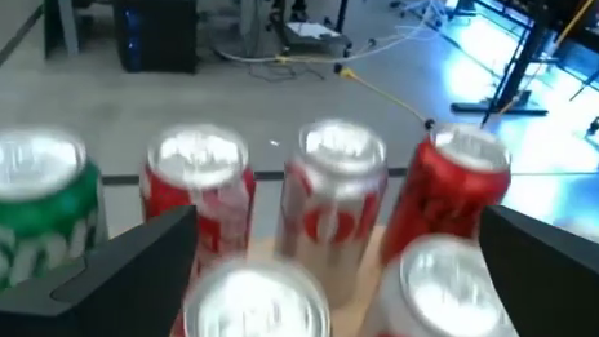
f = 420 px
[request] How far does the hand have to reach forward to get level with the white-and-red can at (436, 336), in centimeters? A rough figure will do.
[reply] 3 cm.
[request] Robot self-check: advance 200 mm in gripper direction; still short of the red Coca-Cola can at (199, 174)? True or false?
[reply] False.
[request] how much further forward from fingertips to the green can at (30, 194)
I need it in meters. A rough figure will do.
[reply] 0.08 m.
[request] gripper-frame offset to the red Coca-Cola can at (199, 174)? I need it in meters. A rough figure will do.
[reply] 0.06 m left / 0.03 m down / 0.11 m forward.
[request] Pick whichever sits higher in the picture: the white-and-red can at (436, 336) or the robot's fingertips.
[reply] The robot's fingertips.
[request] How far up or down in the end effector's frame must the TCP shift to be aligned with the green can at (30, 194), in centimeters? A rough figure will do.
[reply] 3 cm down.
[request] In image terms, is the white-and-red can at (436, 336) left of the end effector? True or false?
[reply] False.
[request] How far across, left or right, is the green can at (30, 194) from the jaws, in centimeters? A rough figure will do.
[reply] 13 cm left.
